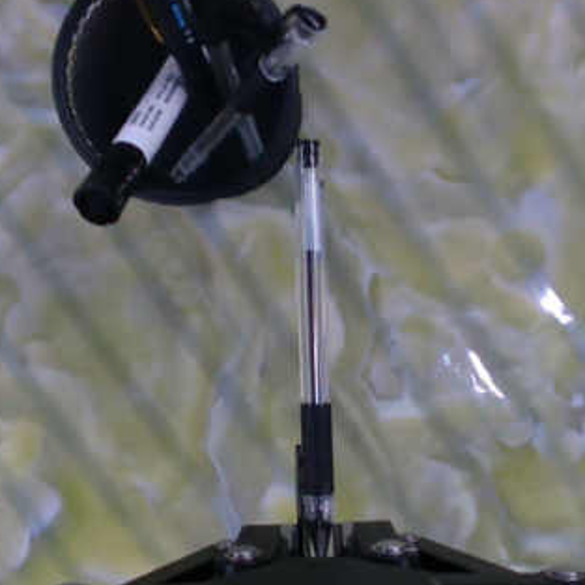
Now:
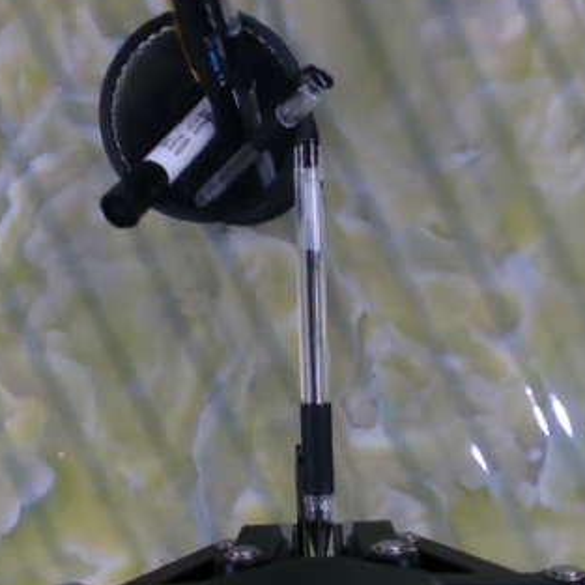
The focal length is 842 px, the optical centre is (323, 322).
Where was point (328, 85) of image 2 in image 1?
[320, 26]
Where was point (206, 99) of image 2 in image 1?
[172, 61]
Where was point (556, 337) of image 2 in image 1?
out of view
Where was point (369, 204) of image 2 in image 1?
[364, 155]
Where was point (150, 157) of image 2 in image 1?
[120, 138]
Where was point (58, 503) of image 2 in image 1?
[70, 527]
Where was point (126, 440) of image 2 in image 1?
[134, 449]
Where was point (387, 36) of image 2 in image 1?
out of view
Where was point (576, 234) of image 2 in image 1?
out of view
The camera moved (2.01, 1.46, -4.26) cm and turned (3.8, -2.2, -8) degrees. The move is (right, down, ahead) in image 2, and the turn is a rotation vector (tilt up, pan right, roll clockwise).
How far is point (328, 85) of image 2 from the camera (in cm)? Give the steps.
Match in image 1: (320, 26)
Lens distortion: small
With the camera's turn undone = (320, 26) rotated by (-3.8, 2.2, 8) degrees = (389, 91)
Disparity in x = 389 - 328 = 61 px
Pixels from centre = 389 - 323 = 66 px
Depth = (focal length · move right - pixels from centre · move ahead) / disparity = (842 · 2.01 - 66 · (-4.26)) / 61 = (1692.42 - (-281.16)) / 61 = 1973.58 / 61 = 32.4 cm
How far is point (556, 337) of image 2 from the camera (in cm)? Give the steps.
Match in image 1: out of view, so can't triangulate
Estimated depth ≈ 45.1 cm
